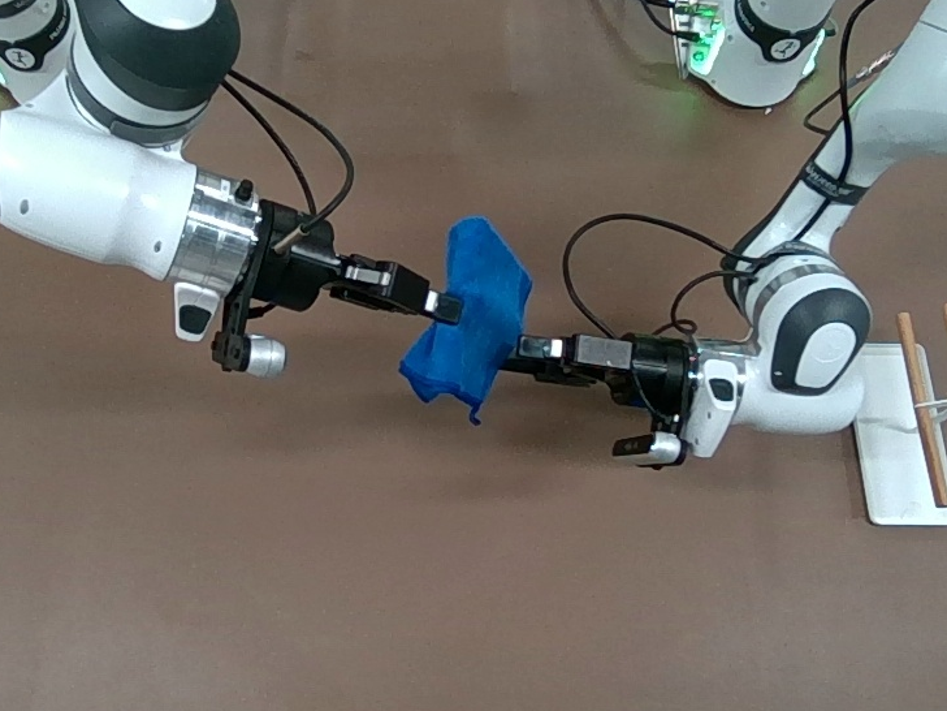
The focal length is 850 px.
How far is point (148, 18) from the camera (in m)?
0.508
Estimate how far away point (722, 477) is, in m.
1.084
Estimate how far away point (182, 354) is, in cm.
116.7
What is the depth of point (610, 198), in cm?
123.4
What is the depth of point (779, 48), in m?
1.174
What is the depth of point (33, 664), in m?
1.023
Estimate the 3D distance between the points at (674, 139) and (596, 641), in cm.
73.6
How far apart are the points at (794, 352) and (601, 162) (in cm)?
55.5
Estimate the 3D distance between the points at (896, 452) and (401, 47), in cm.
91.4
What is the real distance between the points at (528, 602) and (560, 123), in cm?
70.6
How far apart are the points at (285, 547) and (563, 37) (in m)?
0.891
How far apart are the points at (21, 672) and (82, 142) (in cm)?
73.4
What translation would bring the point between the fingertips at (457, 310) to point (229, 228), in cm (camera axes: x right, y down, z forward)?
-16.7, -4.9, -12.0
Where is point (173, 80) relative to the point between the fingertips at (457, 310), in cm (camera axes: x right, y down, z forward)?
-19.0, -13.1, -18.4
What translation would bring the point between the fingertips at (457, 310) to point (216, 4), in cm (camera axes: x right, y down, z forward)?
-16.4, -18.0, -17.8
